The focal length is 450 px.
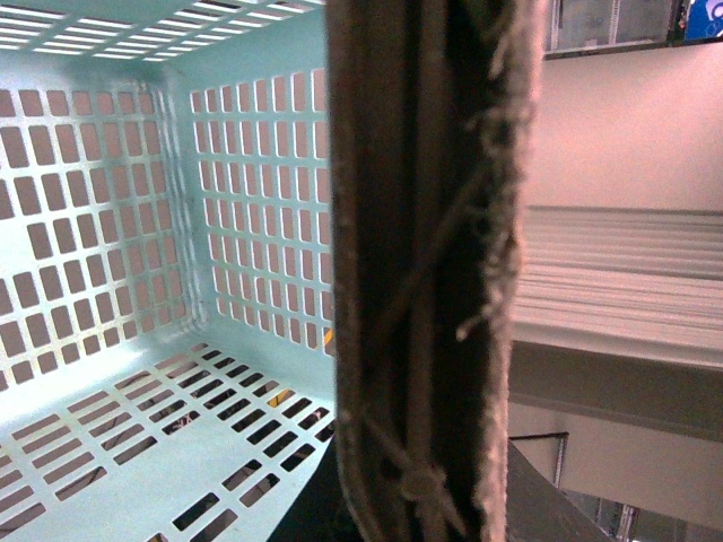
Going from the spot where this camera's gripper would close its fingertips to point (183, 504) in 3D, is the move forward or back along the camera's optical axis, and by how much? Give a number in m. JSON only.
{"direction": "forward", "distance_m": 0.140}

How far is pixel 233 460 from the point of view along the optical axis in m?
0.27

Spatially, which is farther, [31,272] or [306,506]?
[31,272]

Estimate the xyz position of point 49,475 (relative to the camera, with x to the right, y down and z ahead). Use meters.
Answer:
(-0.176, 0.112, 0.251)

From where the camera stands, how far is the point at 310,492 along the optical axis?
0.06 meters

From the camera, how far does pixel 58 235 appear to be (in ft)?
0.88

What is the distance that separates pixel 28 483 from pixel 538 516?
291 mm

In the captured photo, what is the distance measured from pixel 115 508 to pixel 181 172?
18.9cm

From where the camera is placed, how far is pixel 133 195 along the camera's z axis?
274 mm

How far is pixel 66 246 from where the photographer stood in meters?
0.27

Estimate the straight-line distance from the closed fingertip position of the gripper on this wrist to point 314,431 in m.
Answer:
0.20

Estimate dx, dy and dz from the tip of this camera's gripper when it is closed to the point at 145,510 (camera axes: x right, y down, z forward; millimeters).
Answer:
(-124, 103, 136)

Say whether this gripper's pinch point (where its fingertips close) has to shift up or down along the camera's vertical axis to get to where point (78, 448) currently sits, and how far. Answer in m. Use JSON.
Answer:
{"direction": "down", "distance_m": 0.082}

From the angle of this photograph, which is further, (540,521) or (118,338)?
(118,338)

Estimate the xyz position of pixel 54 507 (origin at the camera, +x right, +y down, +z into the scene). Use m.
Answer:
(-0.162, 0.122, 0.236)

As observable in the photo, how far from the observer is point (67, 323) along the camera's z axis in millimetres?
287

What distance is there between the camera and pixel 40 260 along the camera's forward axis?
0.27 meters

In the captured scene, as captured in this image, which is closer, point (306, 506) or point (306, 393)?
point (306, 506)

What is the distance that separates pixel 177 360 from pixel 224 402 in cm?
6.0

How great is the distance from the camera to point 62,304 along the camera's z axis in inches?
11.12

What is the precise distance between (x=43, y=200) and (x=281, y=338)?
16.1 cm

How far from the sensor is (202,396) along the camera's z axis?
1.008 feet

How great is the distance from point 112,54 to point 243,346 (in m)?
0.20

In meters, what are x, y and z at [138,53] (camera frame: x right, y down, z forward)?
(-0.110, -0.110, 0.220)

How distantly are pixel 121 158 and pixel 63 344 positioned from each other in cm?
12.8
